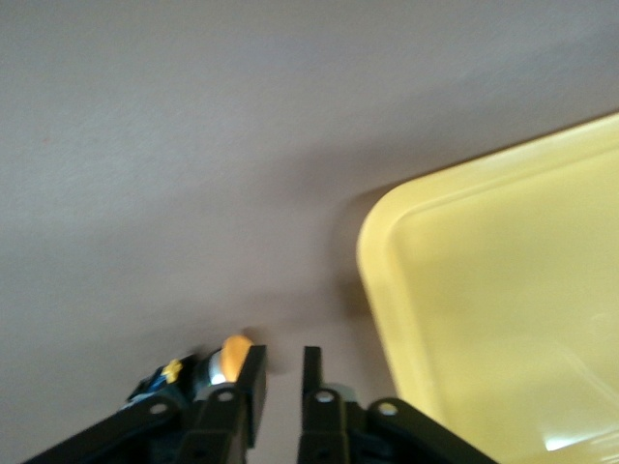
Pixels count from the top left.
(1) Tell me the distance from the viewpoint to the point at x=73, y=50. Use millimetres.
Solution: 196 millimeters
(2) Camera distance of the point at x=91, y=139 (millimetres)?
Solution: 206 millimeters
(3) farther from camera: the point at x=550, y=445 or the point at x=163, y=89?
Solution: the point at x=550, y=445
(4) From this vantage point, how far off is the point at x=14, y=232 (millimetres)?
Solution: 215 millimeters
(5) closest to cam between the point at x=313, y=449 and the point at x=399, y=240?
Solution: the point at x=313, y=449
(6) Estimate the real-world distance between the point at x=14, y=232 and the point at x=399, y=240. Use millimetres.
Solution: 225 millimeters
